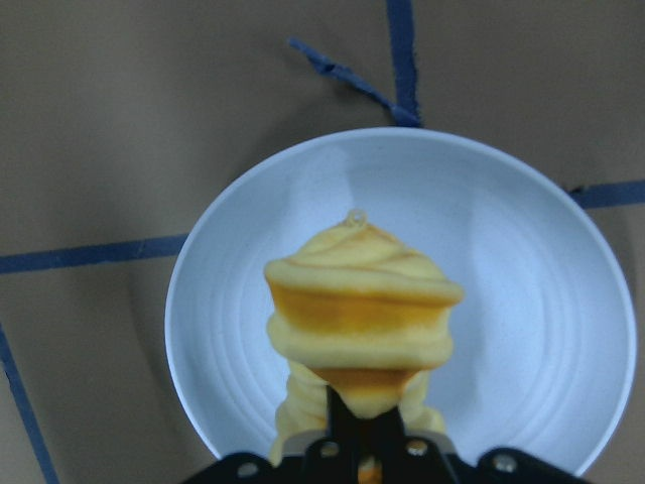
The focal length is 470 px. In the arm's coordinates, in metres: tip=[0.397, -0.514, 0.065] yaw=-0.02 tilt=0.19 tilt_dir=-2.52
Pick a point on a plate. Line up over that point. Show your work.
Plate: pixel (524, 304)
Going straight down, the gripper lands at: (371, 327)
Offset right in the image ≈ 0.070 m
Offset up in the image ≈ 0.015 m
Image right, in the arm's axes = (cos(yaw), sin(yaw)) = (cos(-0.02), sin(-0.02)) = (1.000, -0.020)
Image up, in the arm's axes = (-sin(yaw), cos(yaw)) = (0.020, 1.000)
Move = offset right · image right + offset up · image up = 0.070 · (1.000, -0.020) + 0.015 · (0.020, 1.000) = (0.070, 0.014) m
Goal = tip + move = (0.397, -0.514) + (0.070, 0.014) = (0.467, -0.500) m
Length of the move = √(0.070² + 0.014²) = 0.071 m
Lined up before moving (within 0.02 m)? 0.071 ≥ 0.02, so no
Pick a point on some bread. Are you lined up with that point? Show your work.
Bread: pixel (358, 323)
Going straight down, the gripper lands at: (371, 327)
Offset right in the image ≈ 0.003 m
Offset up in the image ≈ 0.044 m
Image right, in the arm's axes = (cos(yaw), sin(yaw)) = (cos(-0.02), sin(-0.02)) = (1.000, -0.020)
Image up, in the arm's axes = (-sin(yaw), cos(yaw)) = (0.020, 1.000)
Move = offset right · image right + offset up · image up = 0.003 · (1.000, -0.020) + 0.044 · (0.020, 1.000) = (0.004, 0.044) m
Goal = tip + move = (0.397, -0.514) + (0.004, 0.044) = (0.401, -0.470) m
Length of the move = √(0.004² + 0.044²) = 0.044 m
Lined up (within 0.02 m)? 0.044 ≥ 0.02, so no
